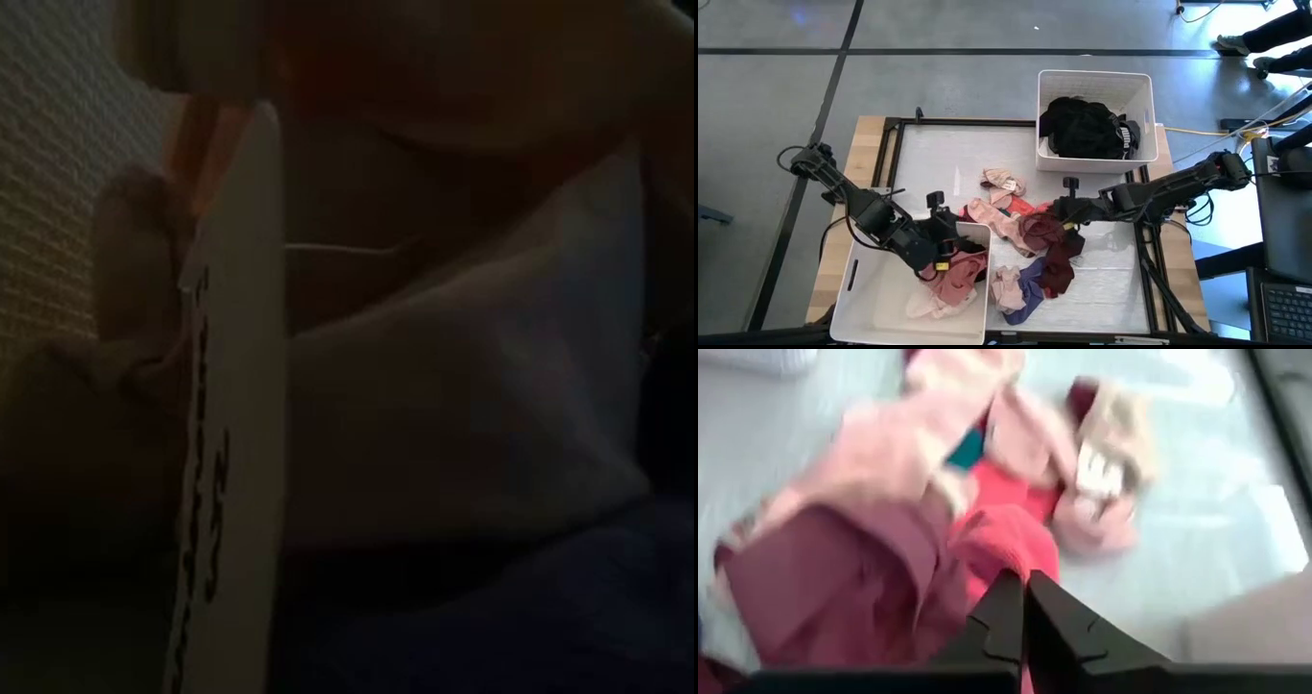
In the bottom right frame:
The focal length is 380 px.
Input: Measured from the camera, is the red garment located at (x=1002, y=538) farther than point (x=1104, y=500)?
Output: no
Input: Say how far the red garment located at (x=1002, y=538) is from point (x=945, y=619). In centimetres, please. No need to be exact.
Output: 10
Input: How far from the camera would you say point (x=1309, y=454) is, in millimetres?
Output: 415
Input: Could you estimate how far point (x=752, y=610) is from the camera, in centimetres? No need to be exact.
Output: 17
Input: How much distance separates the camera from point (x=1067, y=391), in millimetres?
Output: 354
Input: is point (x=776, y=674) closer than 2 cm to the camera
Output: no
